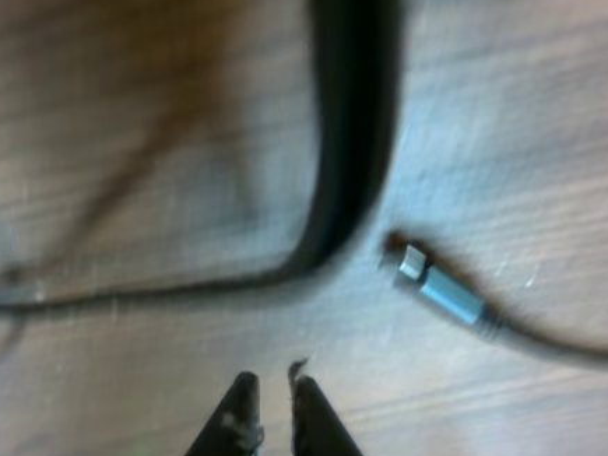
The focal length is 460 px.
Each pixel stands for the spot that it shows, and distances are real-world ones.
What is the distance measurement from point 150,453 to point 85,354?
0.274 ft

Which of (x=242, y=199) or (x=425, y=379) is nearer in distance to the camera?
(x=242, y=199)

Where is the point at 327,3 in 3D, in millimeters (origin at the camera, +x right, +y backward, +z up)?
(4, -70, 34)

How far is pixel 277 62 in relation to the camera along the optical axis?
7.7 cm

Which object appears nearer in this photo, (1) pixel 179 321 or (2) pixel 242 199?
(2) pixel 242 199

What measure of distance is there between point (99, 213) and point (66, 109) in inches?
1.00

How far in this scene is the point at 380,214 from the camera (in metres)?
0.101

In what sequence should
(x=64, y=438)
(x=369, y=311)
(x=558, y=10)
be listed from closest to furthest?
(x=558, y=10), (x=369, y=311), (x=64, y=438)

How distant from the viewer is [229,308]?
4.85 inches

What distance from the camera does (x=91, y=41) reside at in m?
0.073

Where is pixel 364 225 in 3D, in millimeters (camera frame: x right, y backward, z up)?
(13, -103, 0)

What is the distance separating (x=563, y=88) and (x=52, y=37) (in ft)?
0.286

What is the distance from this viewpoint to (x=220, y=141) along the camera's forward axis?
8.7 cm

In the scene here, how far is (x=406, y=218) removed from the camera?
10.2 cm

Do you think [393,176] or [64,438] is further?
[64,438]

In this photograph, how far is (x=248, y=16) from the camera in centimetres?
7.1

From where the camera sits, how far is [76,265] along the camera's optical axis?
0.110 m

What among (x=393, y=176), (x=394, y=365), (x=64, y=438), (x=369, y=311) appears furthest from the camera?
(x=64, y=438)

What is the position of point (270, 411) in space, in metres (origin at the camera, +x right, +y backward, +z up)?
(-0.013, -0.167, -0.068)

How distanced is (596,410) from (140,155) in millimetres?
182

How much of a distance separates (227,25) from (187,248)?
0.053m

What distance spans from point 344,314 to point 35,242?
0.080 metres

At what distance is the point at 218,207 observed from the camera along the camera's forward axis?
0.098m
